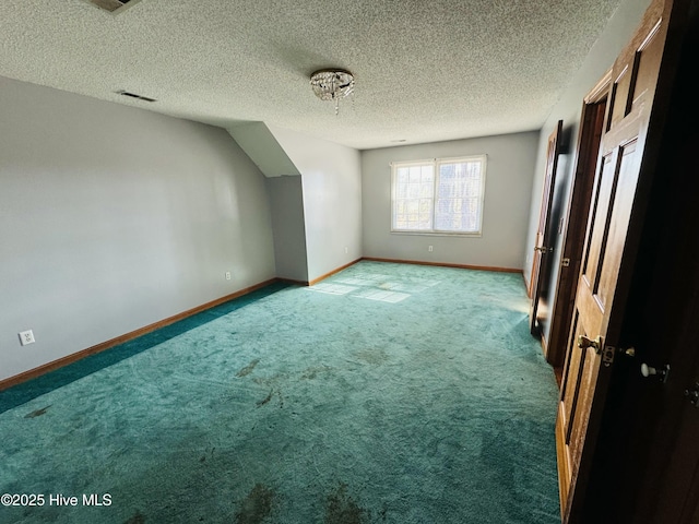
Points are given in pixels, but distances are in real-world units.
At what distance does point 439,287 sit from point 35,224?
4.36 meters

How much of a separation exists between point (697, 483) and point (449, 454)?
1.00m

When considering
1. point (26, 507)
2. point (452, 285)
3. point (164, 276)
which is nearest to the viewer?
point (26, 507)

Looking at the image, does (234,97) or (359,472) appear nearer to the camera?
(359,472)

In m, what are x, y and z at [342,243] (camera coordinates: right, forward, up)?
(-0.13, 5.52, 0.34)

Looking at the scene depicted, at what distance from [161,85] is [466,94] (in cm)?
260

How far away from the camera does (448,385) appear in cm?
210

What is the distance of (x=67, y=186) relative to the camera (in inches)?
98.8

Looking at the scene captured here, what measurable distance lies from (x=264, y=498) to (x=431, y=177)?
5246 millimetres

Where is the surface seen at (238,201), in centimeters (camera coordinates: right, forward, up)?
(-156, 413, 85)

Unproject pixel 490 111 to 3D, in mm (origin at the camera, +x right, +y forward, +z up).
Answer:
(1608, 3340, 1707)

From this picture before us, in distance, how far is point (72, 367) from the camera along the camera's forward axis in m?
2.51

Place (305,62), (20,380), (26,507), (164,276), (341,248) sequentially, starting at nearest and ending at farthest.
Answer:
1. (26,507)
2. (305,62)
3. (20,380)
4. (164,276)
5. (341,248)

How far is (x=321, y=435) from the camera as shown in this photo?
1.70 m

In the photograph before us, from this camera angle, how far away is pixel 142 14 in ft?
4.62

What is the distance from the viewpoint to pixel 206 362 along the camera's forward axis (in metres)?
2.51

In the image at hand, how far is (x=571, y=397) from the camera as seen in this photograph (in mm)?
1380

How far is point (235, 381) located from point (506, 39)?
2.92m

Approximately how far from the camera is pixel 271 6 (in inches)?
54.1

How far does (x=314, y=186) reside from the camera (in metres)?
4.55

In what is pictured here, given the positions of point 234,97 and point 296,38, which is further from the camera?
point 234,97

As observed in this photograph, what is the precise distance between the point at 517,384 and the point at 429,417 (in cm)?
76

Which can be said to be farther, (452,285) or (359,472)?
(452,285)
